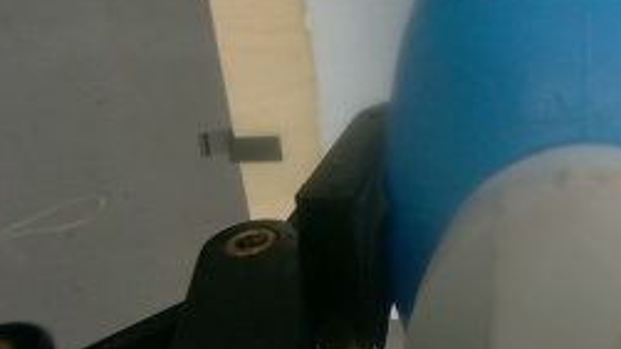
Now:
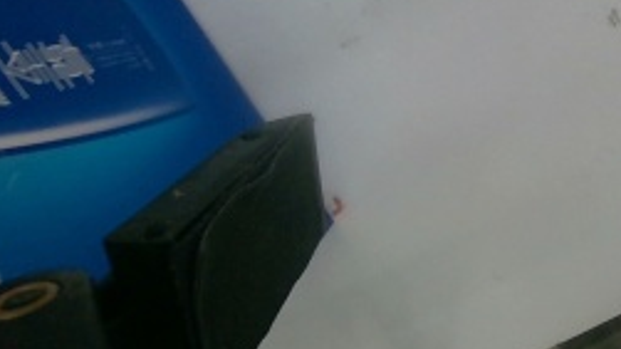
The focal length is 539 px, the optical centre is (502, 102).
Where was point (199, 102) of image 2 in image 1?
hidden
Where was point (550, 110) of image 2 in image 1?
out of view
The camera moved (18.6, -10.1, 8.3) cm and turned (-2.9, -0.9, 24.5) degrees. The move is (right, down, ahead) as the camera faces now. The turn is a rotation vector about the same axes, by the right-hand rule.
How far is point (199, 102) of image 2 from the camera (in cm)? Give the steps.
Match in image 1: hidden, so can't triangulate
Estimated depth: about 24.9 cm
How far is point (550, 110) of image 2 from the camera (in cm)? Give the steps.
Match in image 1: out of view, so can't triangulate
Estimated depth: about 29.8 cm
